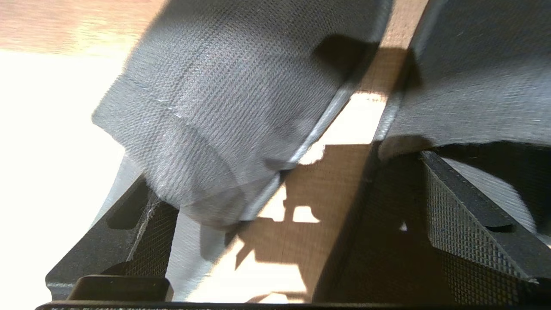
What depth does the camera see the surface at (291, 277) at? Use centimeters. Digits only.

16.4

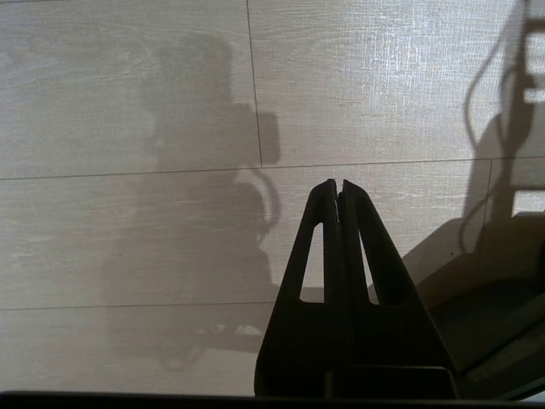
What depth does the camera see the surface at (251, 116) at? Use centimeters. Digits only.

44.3

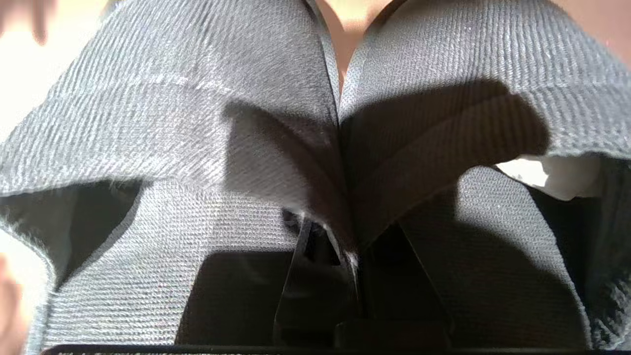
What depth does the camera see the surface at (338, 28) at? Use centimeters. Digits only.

25.7

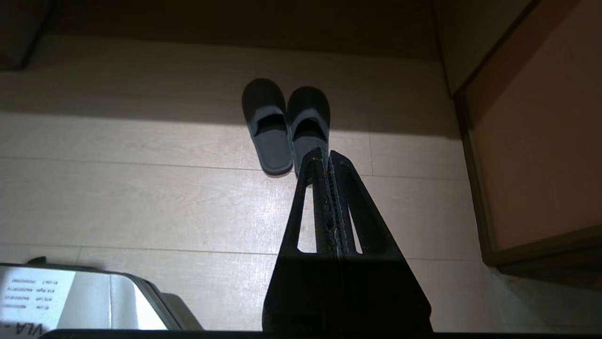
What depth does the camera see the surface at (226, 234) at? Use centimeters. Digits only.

67.2

